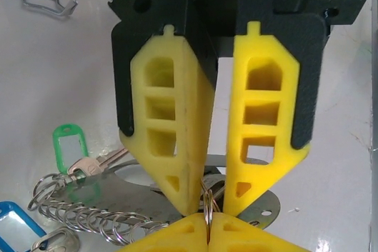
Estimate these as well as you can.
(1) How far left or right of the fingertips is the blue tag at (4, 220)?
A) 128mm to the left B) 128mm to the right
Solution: A
